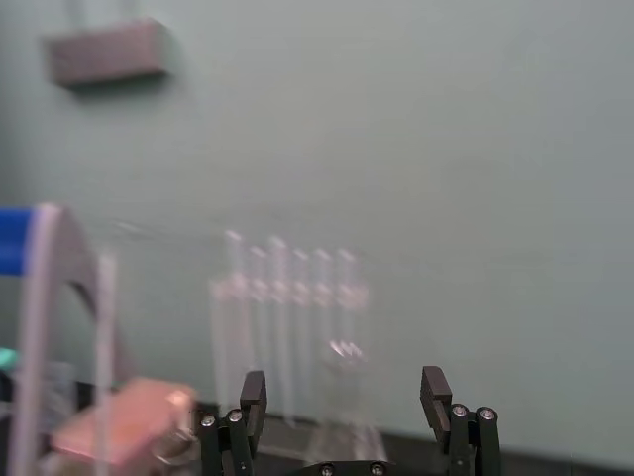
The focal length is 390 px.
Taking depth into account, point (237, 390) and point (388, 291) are 33.3 cm apart.
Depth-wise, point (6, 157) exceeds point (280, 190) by 17.0 cm.
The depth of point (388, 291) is 68.5 cm.
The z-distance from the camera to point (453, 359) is 67.1 cm.
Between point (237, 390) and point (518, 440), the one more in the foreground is point (237, 390).
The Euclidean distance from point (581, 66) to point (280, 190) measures 49.8 cm.
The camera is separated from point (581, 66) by 55.0 cm.
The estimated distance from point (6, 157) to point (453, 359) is 105.1 cm.
